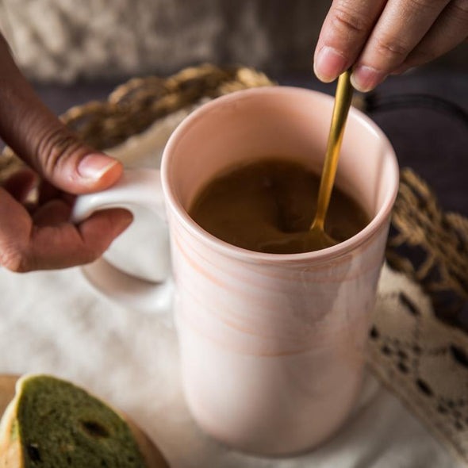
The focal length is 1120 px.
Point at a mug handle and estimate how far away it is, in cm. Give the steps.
Pixel: (107, 272)
Edges: (124, 170), (132, 307)
Apparent size = √((132 - 124)² + (307 - 170)²) = 137 px
Physical size ≈ 5.5 cm
Distance = focal length · physical size / apparent size = 1120 · 5.5 / 137 = 45.0 cm
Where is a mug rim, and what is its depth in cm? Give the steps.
Pixel: (258, 255)
Edges: (161, 164), (392, 207)
Apparent size = √((392 - 161)² + (207 - 164)²) = 235 px
Physical size ≈ 8.0 cm
Distance = focal length · physical size / apparent size = 1120 · 8.0 / 235 = 38.1 cm
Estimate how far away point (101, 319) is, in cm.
52.2
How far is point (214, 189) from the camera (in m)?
0.45
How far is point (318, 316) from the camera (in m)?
0.40
